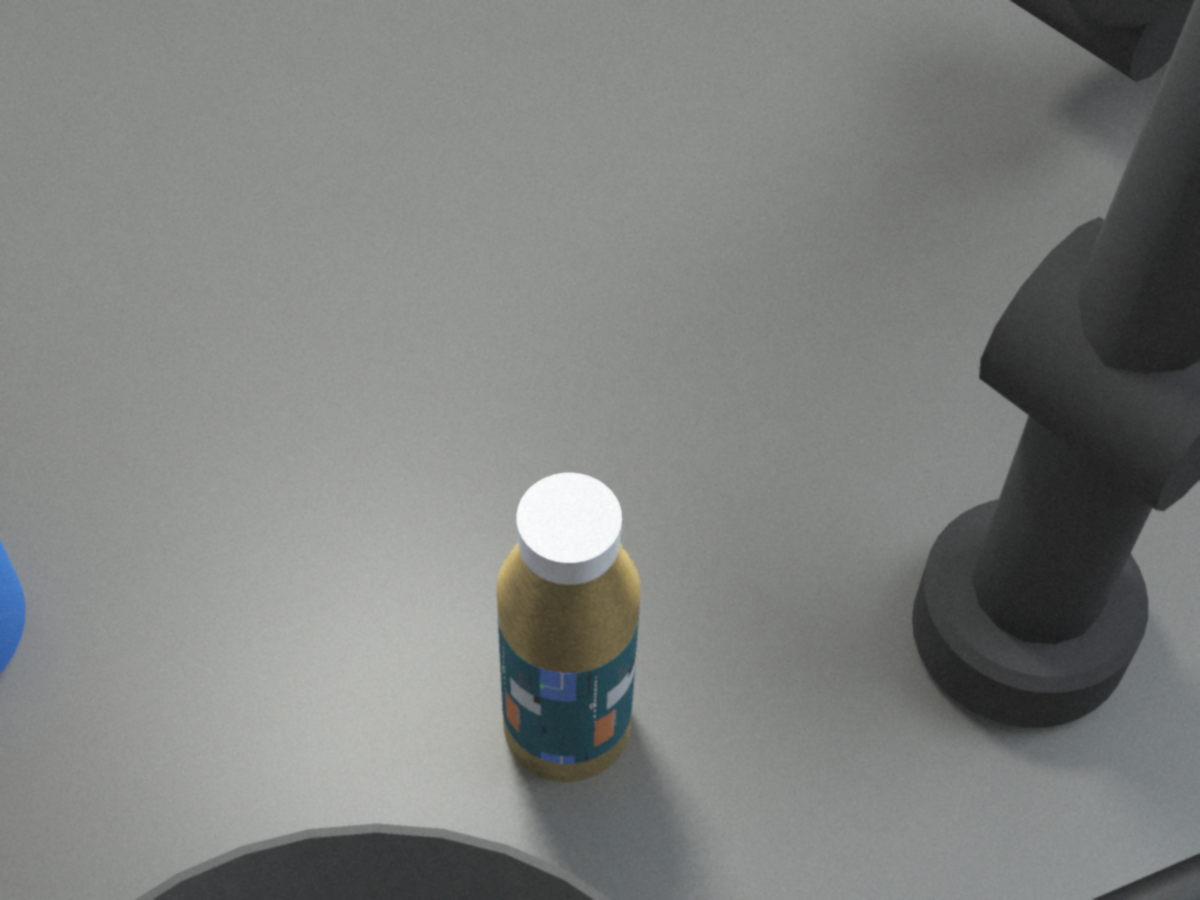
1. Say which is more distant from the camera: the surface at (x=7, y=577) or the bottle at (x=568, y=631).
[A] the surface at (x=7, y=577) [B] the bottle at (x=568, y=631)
[A]
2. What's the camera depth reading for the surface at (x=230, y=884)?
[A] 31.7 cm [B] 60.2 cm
[B]
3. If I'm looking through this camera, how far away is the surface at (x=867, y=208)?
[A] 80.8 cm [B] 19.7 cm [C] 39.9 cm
[A]
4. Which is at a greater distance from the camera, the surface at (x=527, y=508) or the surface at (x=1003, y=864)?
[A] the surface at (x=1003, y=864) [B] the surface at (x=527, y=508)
[A]
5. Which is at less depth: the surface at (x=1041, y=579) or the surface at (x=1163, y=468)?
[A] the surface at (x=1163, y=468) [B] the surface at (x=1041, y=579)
[A]
